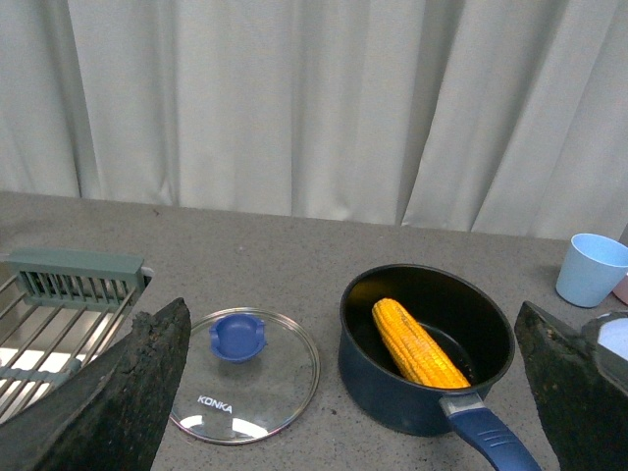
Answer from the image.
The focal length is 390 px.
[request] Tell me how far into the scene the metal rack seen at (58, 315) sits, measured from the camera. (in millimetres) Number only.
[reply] 580
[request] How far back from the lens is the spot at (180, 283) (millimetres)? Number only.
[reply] 545
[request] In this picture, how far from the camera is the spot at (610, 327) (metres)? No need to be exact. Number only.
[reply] 0.50
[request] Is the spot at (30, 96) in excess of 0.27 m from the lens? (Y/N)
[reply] Y.
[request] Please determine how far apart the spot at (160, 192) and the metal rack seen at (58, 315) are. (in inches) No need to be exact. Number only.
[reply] 10
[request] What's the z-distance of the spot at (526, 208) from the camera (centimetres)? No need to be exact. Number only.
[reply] 67
